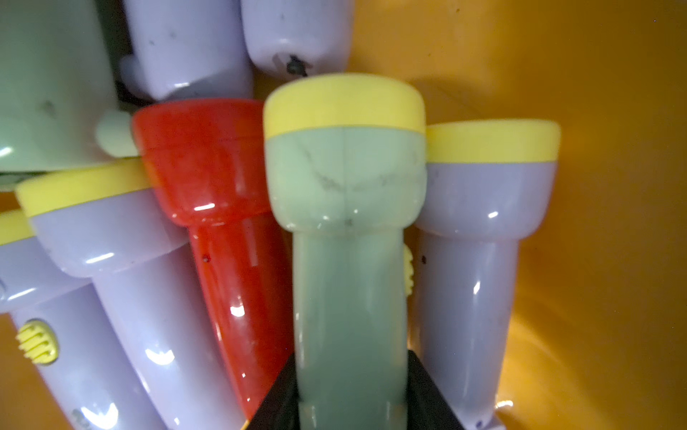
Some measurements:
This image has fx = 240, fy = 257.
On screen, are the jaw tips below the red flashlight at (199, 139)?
Yes.
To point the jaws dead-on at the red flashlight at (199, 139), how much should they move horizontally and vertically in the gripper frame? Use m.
It's 0.041 m to the left and 0.077 m up in the gripper's frame.
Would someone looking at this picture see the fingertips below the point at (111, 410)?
No.
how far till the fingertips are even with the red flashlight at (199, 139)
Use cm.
0.6 cm.
